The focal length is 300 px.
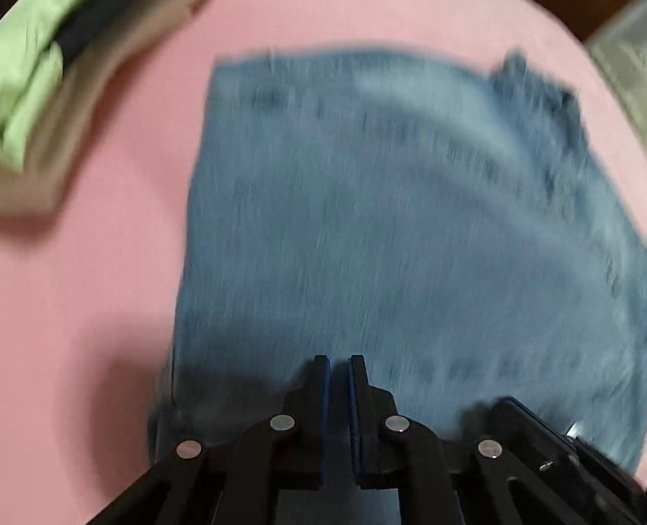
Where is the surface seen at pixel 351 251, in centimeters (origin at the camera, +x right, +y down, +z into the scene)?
(1.3, -0.5, 13.9)

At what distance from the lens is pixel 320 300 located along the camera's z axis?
0.446 feet

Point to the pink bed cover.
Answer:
(66,325)

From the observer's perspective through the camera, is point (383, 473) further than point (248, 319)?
No

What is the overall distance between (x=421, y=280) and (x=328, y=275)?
46 mm

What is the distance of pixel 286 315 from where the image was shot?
13.3cm

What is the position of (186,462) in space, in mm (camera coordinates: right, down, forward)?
(-37, 51, 60)

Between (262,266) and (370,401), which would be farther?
(262,266)

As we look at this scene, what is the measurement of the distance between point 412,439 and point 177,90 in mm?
199

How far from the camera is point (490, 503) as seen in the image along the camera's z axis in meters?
0.04

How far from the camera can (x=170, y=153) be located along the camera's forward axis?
0.439 feet

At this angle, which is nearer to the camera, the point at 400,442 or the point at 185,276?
the point at 400,442

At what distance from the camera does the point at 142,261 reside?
12.3 centimetres

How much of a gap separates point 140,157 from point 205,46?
0.298ft

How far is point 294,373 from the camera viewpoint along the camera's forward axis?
0.12 metres

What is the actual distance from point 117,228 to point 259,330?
0.09m

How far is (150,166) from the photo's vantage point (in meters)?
0.13

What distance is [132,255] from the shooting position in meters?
0.12
